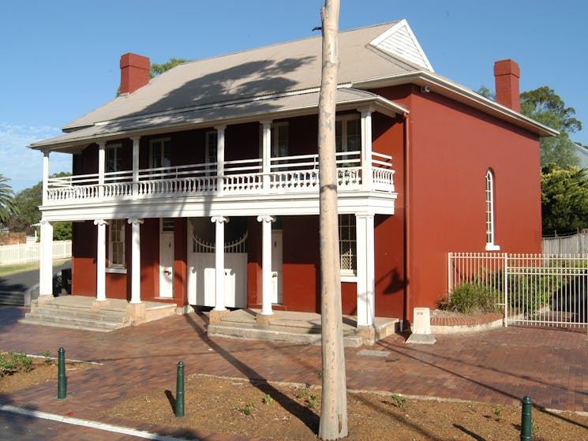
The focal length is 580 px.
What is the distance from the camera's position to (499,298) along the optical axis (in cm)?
1518

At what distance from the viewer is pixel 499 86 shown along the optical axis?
21.3 m

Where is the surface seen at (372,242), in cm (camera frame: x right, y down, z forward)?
(183, 52, 1352)

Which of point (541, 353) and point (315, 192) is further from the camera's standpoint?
point (315, 192)

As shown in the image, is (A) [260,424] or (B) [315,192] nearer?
(A) [260,424]

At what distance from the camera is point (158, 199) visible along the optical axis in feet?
54.6

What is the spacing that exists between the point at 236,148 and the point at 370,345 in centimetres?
773

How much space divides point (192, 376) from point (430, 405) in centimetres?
448

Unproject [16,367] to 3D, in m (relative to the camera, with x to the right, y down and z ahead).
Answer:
(-5.59, 2.96, 11.67)

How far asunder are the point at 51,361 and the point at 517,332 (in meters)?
10.8

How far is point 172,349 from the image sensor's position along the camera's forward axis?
44.7 feet

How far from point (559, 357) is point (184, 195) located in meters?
10.2

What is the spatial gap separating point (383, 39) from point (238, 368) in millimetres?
11802

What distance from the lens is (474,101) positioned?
56.6ft

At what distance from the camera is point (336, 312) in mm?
7359

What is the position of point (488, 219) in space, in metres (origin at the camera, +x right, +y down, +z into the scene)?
(6.36, -0.03, 18.94)

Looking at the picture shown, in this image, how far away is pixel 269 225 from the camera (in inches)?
586

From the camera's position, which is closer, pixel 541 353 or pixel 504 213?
pixel 541 353

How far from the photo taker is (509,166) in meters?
20.1

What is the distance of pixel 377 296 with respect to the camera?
1516 centimetres

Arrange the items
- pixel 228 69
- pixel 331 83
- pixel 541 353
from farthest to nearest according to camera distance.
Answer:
pixel 228 69 → pixel 541 353 → pixel 331 83

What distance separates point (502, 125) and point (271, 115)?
366 inches

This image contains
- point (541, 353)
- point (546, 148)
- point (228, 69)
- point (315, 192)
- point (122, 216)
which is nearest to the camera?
point (541, 353)
